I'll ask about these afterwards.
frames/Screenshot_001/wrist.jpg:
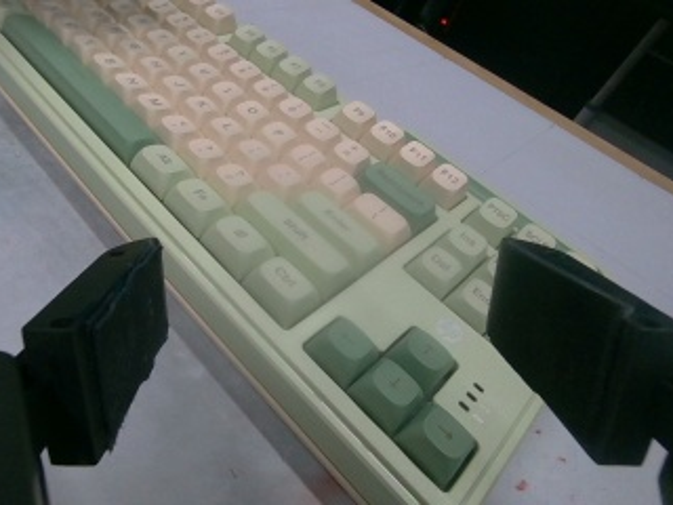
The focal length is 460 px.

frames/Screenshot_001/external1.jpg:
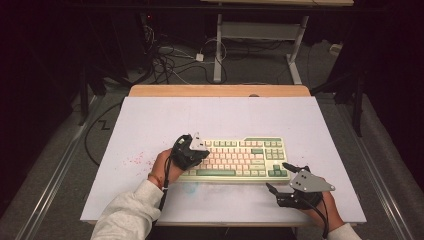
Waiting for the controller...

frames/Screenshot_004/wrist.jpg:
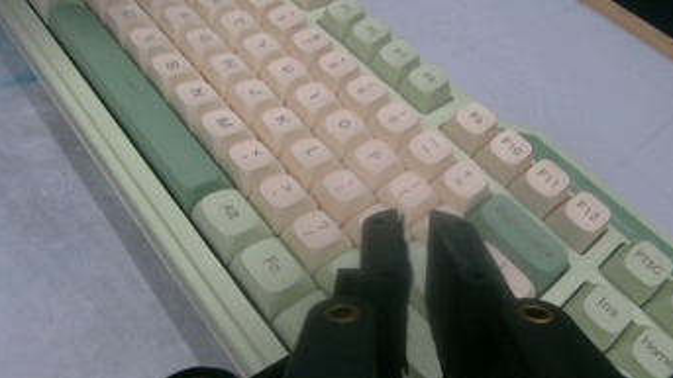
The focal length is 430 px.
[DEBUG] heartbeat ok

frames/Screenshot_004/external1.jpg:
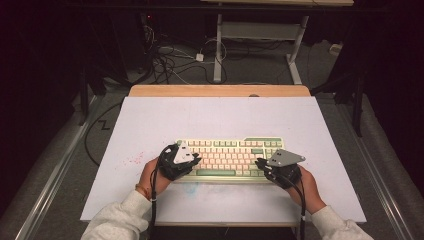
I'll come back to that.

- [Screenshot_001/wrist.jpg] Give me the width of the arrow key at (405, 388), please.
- 1.7 centimeters.
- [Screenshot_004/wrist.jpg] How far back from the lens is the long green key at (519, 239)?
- 14.7 centimeters.
